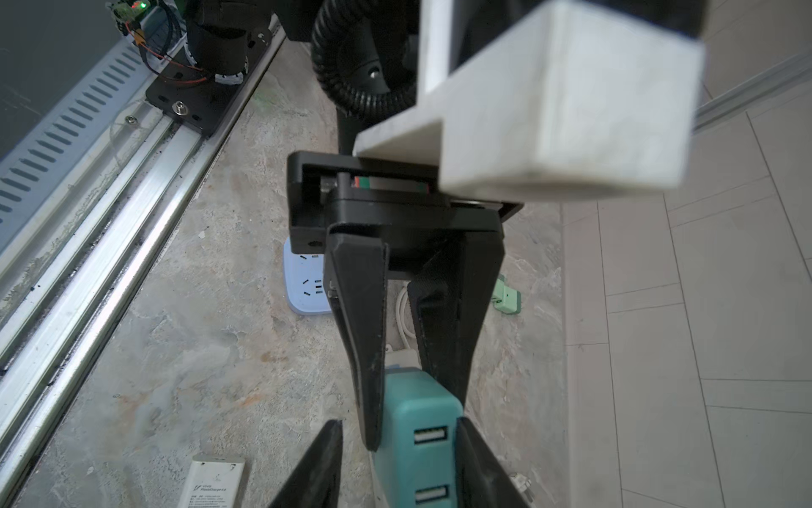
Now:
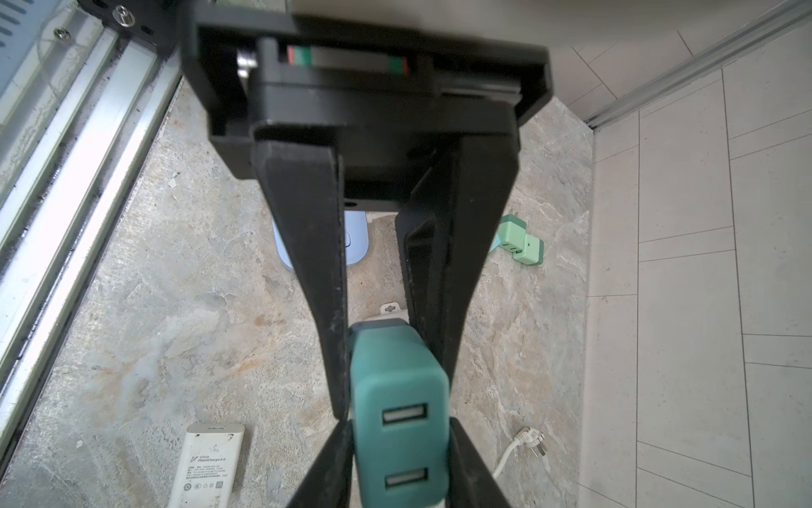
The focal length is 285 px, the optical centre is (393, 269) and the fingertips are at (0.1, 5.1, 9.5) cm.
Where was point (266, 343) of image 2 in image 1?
[270, 378]
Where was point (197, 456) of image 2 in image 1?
[200, 485]
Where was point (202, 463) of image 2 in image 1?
[204, 492]
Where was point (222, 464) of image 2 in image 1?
[222, 494]
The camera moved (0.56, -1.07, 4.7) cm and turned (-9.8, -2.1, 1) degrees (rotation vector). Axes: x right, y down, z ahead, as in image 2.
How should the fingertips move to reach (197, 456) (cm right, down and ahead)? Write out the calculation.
In image 1: (200, 485)
Lens distortion: small
Without the rotation = (200, 485) rotated by (9.8, 2.1, -1) degrees = (236, 416)
Parallax in y = 416 − 456 = -40 px
Pixels from centre = 416 − 269 = 147 px
Depth = (focal length × move down − pixels from centre × move ahead) ÷ parallax = (285 × (-1.07) − 147 × 4.7) ÷ (-40) = (-304.95 − 690.9) ÷ (-40) = -995.85 ÷ (-40) = 24.9 cm
Right of the camera ≈ -17.2 cm
Down from the camera ≈ 15.2 cm
From the fingertips = (right, down, depth) − fingertips = (-17.2, 15.2, 24.9) − (0.1, 5.1, 9.5) = (-17.3, 10.1, 15.4) cm
Between the fingers? no
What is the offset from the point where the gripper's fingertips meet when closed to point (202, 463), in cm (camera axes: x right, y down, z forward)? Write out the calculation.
In image 1: (204, 492)
Lens distortion: small
Without the rotation = (204, 492) rotated by (9.8, 2.1, -1) degrees = (240, 421)
Parallax in y = 421 − 463 = -42 px
Pixels from centre = 421 − 269 = 152 px
Depth = (focal length × move down − pixels from centre × move ahead) ÷ parallax = (285 × (-1.07) − 152 × 4.7) ÷ (-42) = (-304.95 − 714.4) ÷ (-42) = -1019.35 ÷ (-42) = 24.3 cm
Right of the camera ≈ -16.4 cm
Down from the camera ≈ 15.4 cm
From the fingertips = (right, down, depth) − fingertips = (-16.4, 15.4, 24.3) − (0.1, 5.1, 9.5) = (-16.5, 10.3, 14.8) cm
Between the fingers? no
